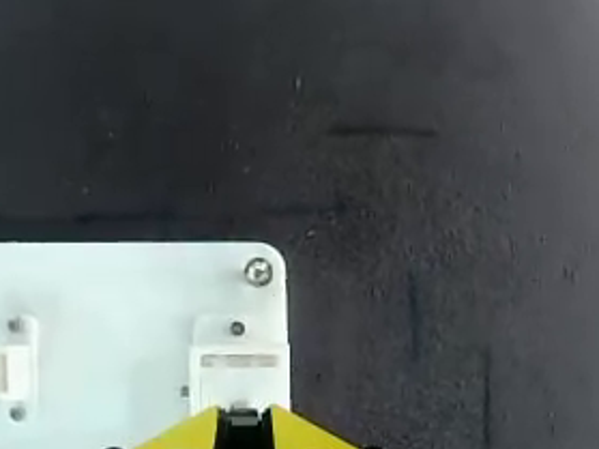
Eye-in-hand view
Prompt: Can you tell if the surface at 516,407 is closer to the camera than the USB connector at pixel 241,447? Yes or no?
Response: no

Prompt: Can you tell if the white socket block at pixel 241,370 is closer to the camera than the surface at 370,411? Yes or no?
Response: yes

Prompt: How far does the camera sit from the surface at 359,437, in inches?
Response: 5.9

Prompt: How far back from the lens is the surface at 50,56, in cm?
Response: 16.5

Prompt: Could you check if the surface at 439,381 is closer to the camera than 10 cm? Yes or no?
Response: no

